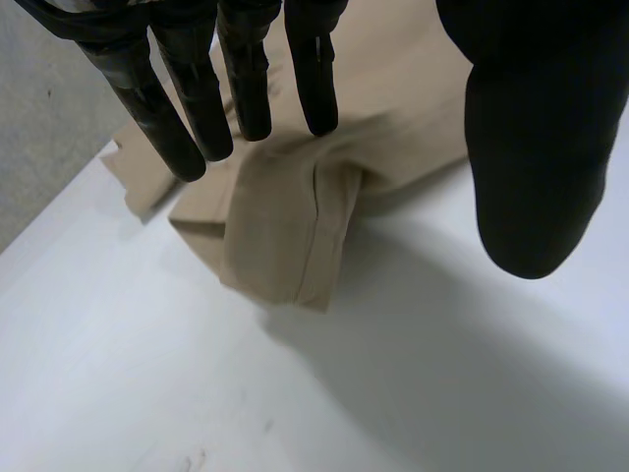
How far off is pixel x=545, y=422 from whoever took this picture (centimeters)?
17.2 cm
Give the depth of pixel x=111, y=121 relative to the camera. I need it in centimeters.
59.5 cm
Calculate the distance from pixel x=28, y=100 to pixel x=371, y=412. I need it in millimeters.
599 mm
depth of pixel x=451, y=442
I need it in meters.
0.181 m
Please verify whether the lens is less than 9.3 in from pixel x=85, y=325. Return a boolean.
False
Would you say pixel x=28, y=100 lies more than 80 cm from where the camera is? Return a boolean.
False
